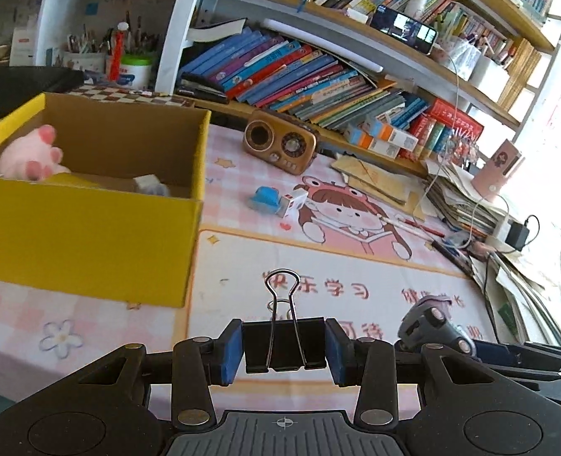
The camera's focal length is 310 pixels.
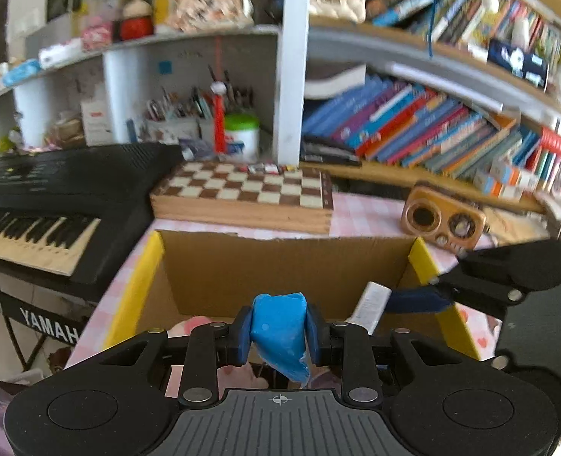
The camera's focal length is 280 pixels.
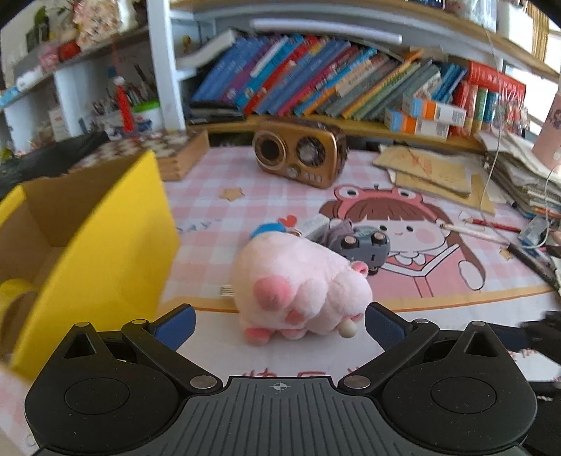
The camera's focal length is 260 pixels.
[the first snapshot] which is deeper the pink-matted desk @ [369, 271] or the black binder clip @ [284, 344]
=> pink-matted desk
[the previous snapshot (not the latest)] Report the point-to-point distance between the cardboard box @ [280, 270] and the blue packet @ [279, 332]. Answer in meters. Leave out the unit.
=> 0.126
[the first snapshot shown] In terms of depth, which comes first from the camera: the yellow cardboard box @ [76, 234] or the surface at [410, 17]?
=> yellow cardboard box @ [76, 234]
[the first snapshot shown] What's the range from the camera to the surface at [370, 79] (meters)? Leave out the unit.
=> 0.745
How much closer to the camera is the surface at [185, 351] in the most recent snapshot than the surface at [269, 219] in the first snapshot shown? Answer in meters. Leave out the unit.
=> 0.240
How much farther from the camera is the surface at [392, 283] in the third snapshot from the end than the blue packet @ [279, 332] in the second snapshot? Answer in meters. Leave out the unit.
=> 0.285
